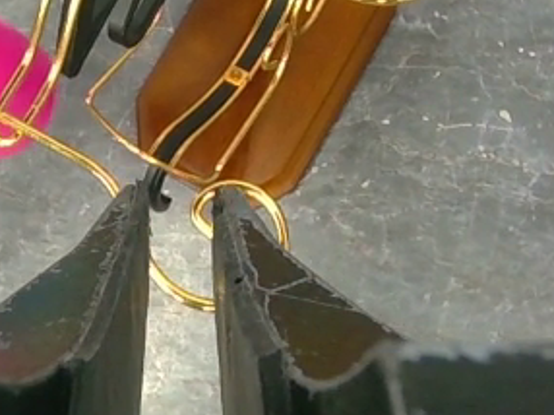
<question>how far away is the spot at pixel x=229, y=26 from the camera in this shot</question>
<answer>547 millimeters.</answer>
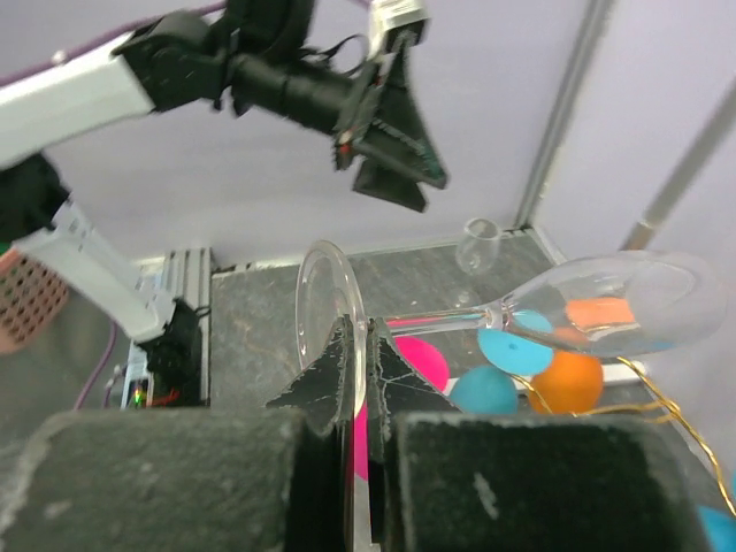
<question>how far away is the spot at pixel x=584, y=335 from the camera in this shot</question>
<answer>164 millimeters.</answer>
